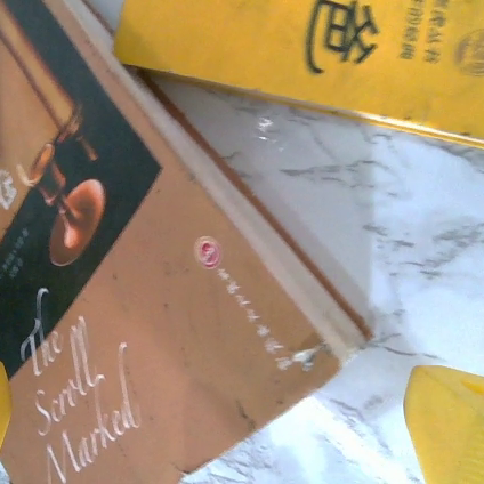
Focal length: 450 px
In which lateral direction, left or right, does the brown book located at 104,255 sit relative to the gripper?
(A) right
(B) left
B
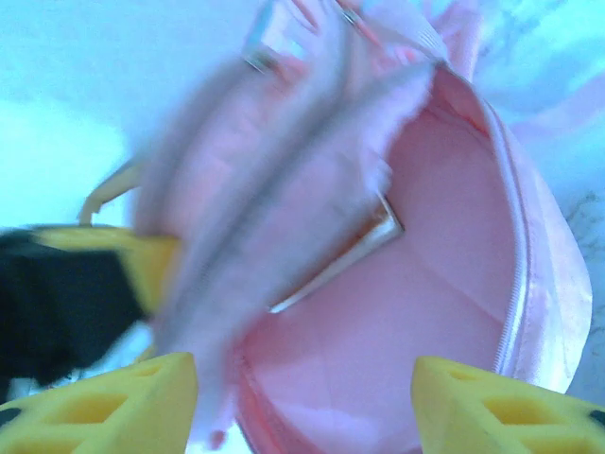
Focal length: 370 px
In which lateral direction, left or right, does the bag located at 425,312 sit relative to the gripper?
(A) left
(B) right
B
